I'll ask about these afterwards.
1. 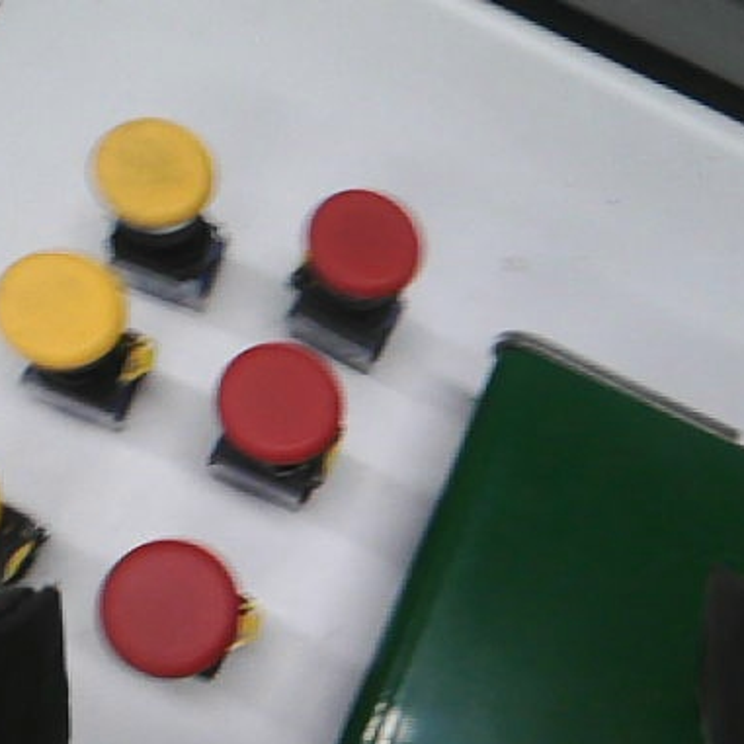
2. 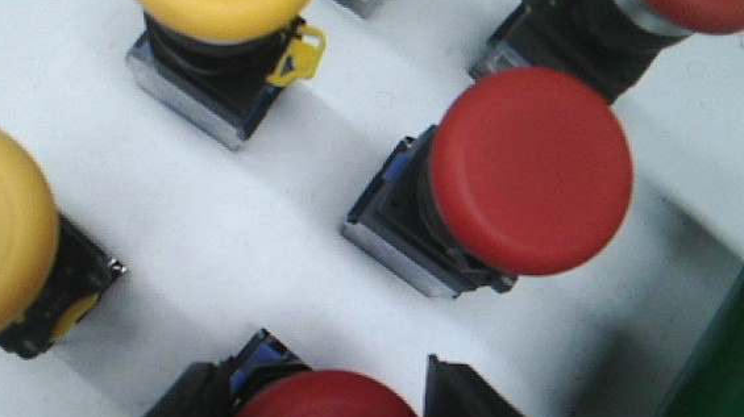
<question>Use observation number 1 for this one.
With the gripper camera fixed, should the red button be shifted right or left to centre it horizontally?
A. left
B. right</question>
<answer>B</answer>
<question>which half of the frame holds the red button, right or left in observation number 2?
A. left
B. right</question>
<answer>B</answer>
